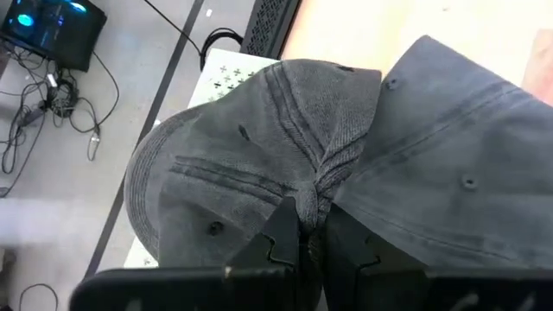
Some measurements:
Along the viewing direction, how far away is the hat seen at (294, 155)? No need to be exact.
13 cm from the camera.
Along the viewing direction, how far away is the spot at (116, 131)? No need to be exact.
181 cm from the camera.
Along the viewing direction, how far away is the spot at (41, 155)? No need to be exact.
205 cm from the camera.
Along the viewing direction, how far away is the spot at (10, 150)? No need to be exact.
219 cm from the camera.
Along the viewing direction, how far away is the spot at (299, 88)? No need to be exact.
13 cm from the camera.
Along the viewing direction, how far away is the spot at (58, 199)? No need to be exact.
190 cm from the camera.
